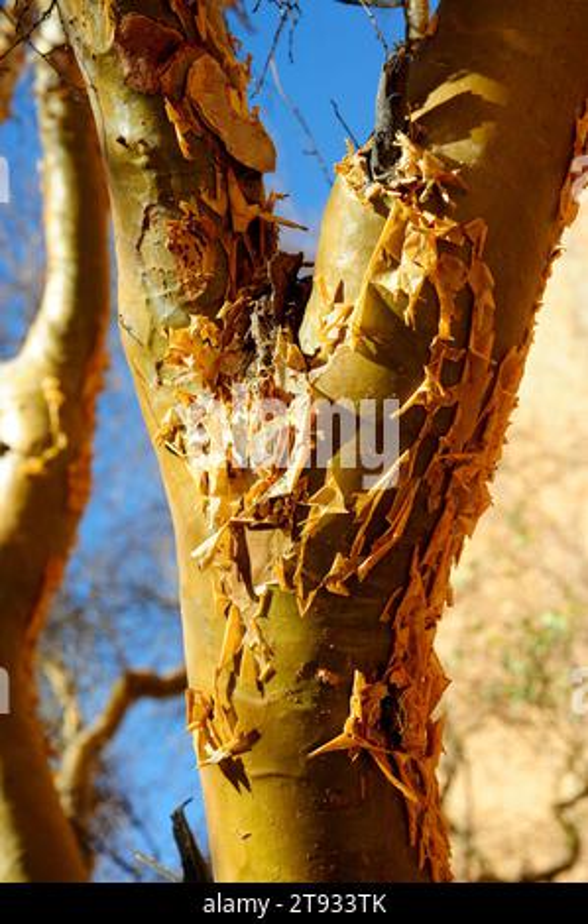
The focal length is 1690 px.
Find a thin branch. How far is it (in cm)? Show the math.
Position in the image: (301, 122)
Edges: (270, 61), (329, 185)
Size in the image = sqrt((329 - 270)**2 + (185 - 61)**2) = 137 px
Physical size ~ 14.0 cm
Distance from the camera = focal length * physical size / size in the image = 1690 * 14.0 / 137 = 172.7 cm
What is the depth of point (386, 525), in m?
1.48
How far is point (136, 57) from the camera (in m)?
1.57
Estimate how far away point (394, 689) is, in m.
1.50
